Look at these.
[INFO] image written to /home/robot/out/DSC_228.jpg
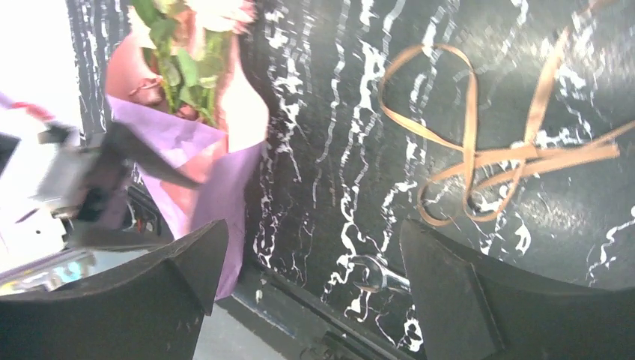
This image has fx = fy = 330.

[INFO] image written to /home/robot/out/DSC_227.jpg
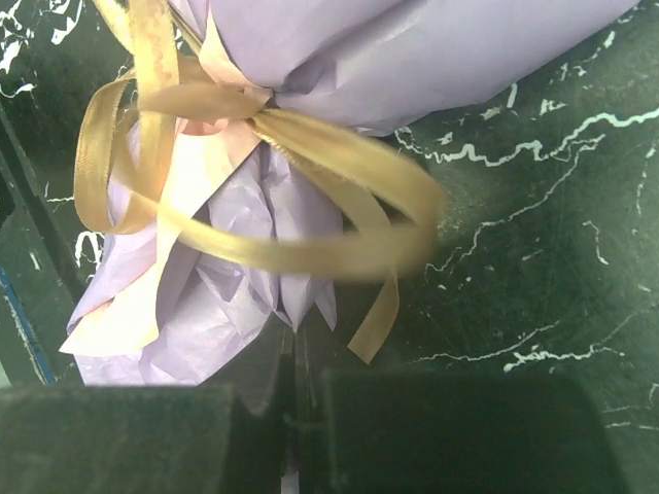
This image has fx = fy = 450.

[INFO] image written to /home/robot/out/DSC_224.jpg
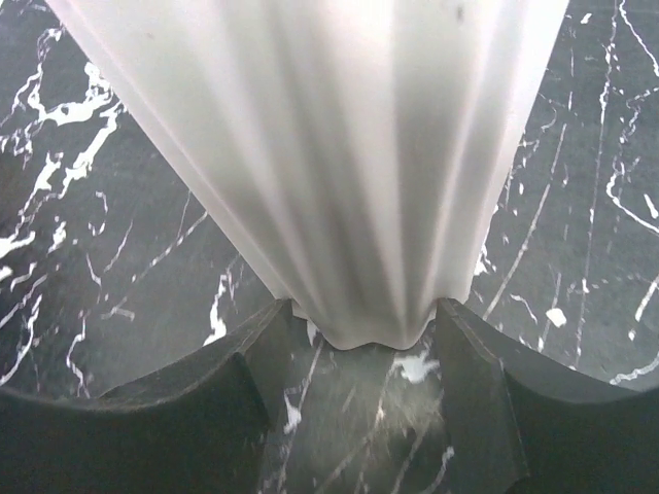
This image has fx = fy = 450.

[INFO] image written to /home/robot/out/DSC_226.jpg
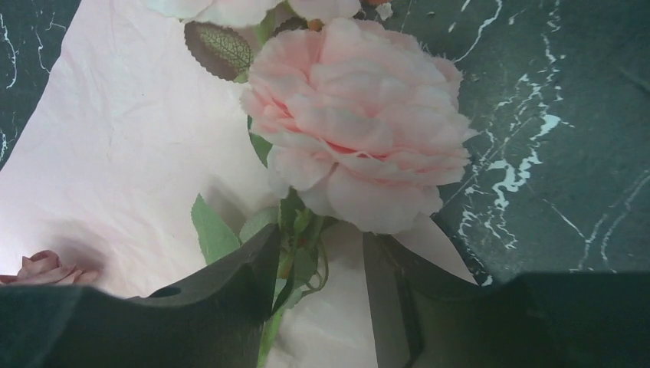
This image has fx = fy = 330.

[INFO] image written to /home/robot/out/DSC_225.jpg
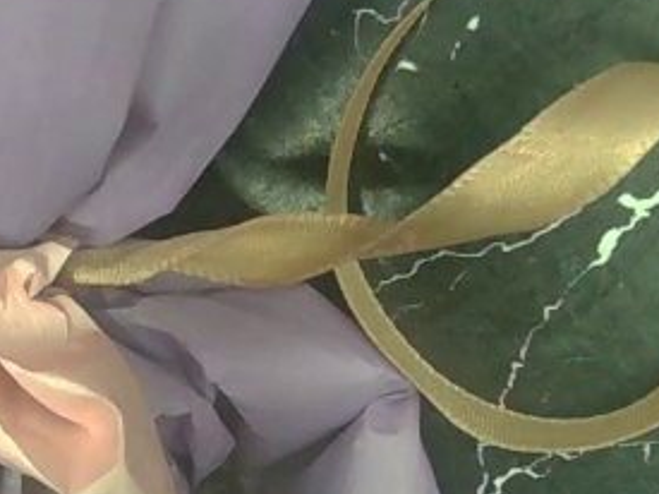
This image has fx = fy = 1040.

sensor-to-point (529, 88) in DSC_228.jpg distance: 10.2 inches
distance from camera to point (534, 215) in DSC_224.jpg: 7.0 inches
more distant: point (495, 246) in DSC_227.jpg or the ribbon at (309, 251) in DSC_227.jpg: point (495, 246) in DSC_227.jpg
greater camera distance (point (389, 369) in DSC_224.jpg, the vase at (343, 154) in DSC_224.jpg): point (389, 369) in DSC_224.jpg
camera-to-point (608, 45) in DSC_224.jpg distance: 8.3 inches
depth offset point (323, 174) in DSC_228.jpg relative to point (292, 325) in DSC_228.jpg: -4.0 inches
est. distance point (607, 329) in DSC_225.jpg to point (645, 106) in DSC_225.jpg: 1.2 inches
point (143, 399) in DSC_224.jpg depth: 2.8 inches
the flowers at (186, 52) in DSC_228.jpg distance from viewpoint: 16.7 inches
